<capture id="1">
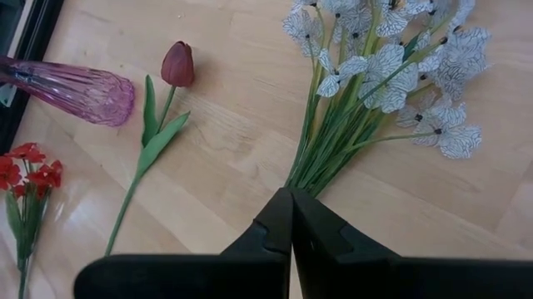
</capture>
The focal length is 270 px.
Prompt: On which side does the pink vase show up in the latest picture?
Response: left

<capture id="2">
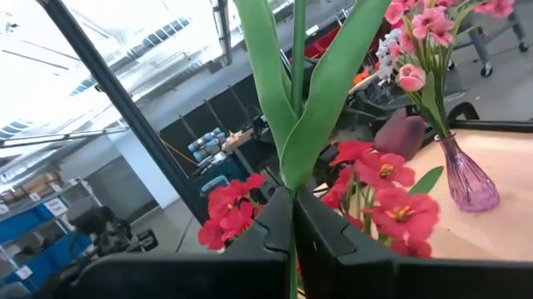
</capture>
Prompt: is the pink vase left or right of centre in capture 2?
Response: right

